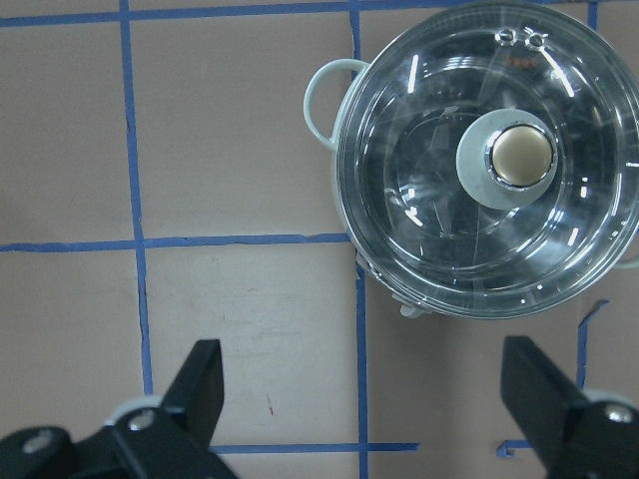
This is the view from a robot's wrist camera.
<question>The gripper should point straight at the lid located at <489, 150>. How far must it move in each in-plane direction? Roughly is fine. Answer in a sentence.</question>
<answer>Aligning the claw with the lid located at <489, 150> in the tool frame takes 89 mm to the right and 64 mm up.</answer>
<question>Would a 260 mm advance of the TCP along its approach vector fall short of the lid located at <489, 150>?</question>
<answer>no</answer>
